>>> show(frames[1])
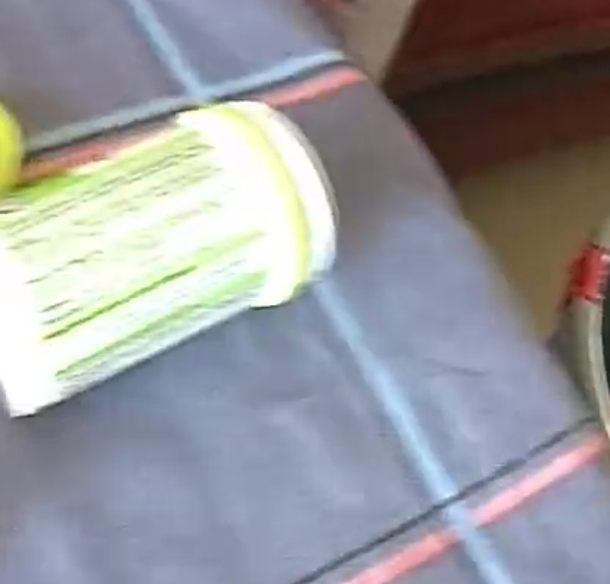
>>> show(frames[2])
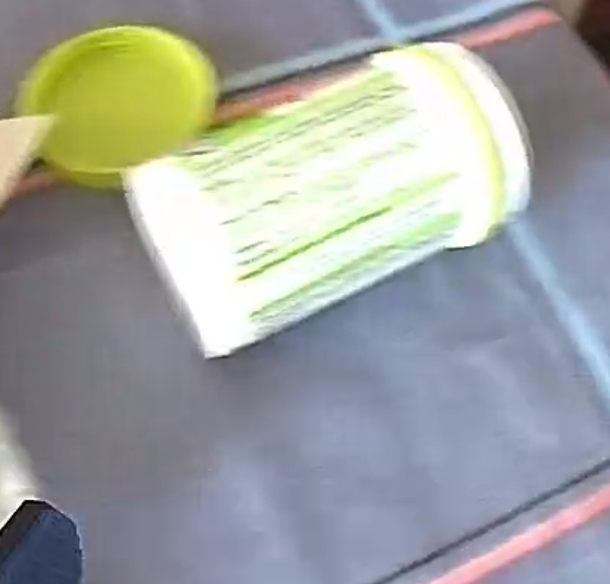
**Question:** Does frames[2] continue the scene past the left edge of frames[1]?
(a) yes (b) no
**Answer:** a

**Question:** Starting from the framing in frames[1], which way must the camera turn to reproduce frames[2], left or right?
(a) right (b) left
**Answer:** b

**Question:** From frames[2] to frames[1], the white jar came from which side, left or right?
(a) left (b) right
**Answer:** b

